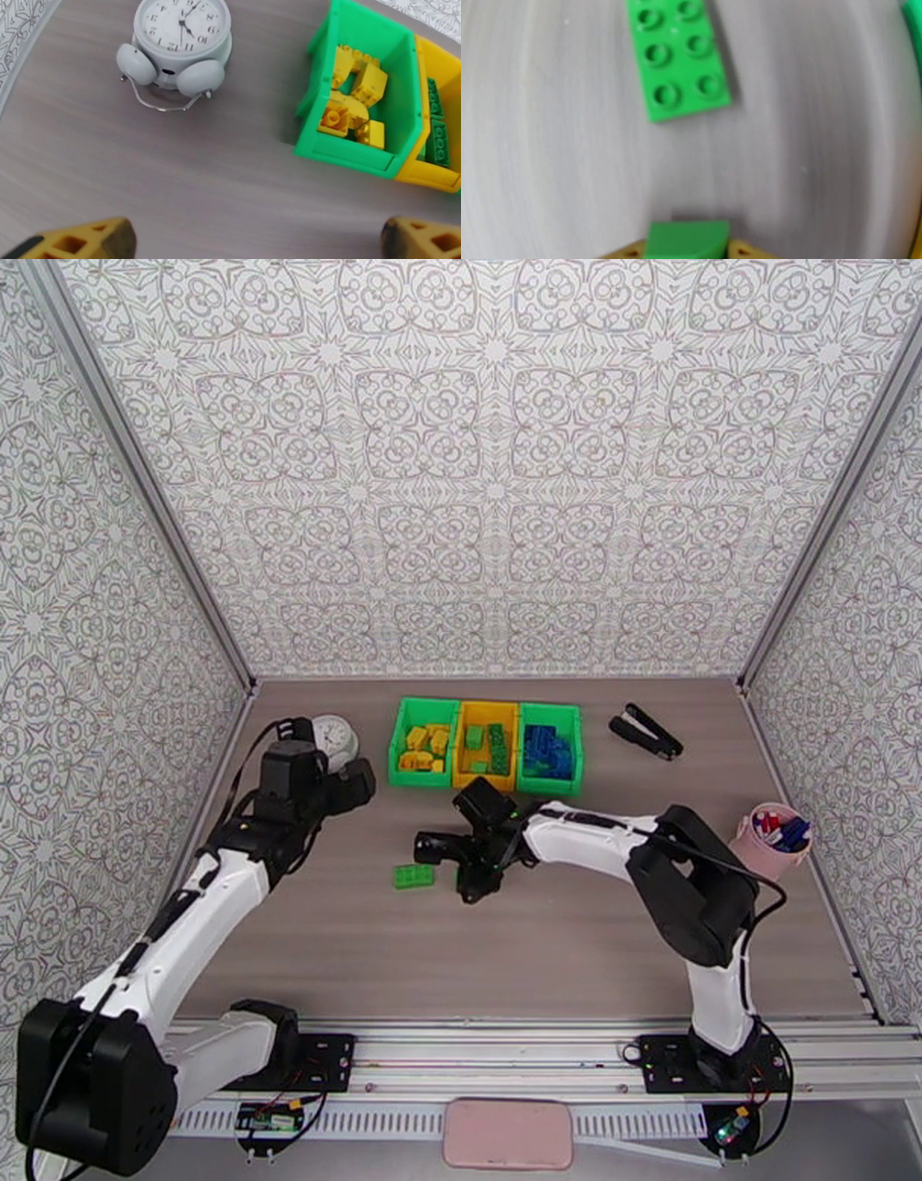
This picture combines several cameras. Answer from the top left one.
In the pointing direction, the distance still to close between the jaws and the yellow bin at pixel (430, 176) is 14 centimeters.
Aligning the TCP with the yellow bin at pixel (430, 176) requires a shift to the right.
